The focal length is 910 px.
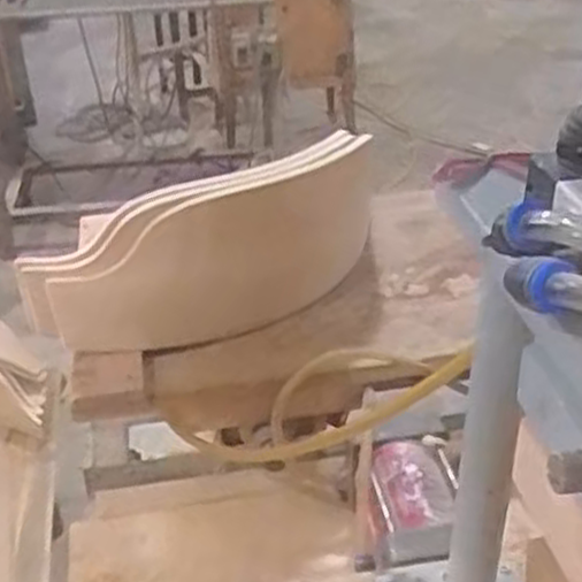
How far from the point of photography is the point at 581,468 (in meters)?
0.226

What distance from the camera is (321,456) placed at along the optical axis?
39.00 inches

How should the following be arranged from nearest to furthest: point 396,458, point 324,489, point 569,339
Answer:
point 569,339 → point 396,458 → point 324,489

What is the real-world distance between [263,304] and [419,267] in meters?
0.204

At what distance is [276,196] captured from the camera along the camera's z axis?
0.964 meters

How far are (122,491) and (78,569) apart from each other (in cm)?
10.2

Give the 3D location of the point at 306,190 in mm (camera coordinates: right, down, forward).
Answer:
(16, -106, 966)

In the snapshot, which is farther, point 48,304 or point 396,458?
point 48,304

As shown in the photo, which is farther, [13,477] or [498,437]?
[13,477]

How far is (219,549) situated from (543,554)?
0.549 m

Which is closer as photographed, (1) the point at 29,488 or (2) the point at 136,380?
(2) the point at 136,380

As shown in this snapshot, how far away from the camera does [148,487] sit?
3.157 feet

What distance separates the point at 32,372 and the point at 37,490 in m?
0.305

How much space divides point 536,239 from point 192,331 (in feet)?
2.409

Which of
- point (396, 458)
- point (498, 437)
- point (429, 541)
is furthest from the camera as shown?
point (396, 458)

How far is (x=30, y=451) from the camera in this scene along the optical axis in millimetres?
2127

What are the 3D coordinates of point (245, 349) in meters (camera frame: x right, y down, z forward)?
(-0.047, 0.061, 0.946)

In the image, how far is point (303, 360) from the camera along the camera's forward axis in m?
0.913

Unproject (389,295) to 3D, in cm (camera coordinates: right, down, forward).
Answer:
(11.6, 0.5, 107.9)

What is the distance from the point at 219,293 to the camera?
1.001m

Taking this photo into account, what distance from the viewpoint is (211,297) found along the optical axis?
3.287ft

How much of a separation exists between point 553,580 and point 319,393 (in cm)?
57.8

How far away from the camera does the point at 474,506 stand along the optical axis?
52.7 centimetres
